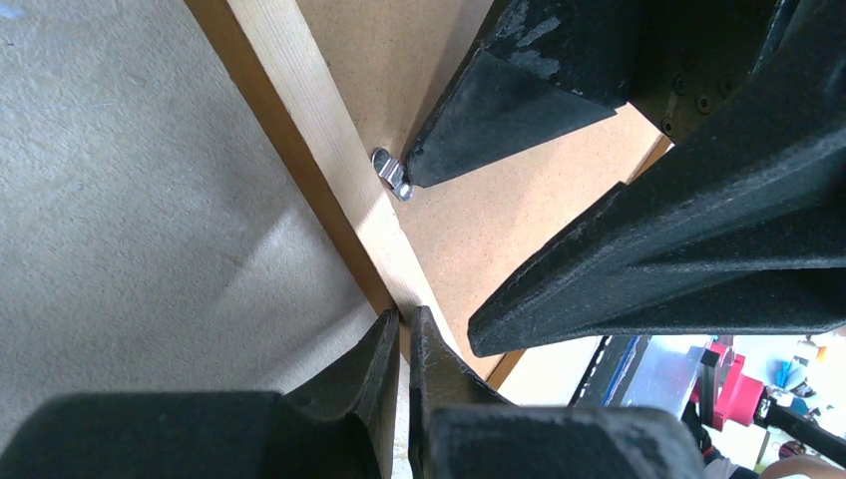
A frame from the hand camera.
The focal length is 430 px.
- i need the depth for the small metal clip
(1) 13.7 cm (2) 6.6 cm (3) 57.9 cm (4) 28.2 cm
- 1
- Sideways distance, fingertips to the small metal clip?
- Left 0.5 cm
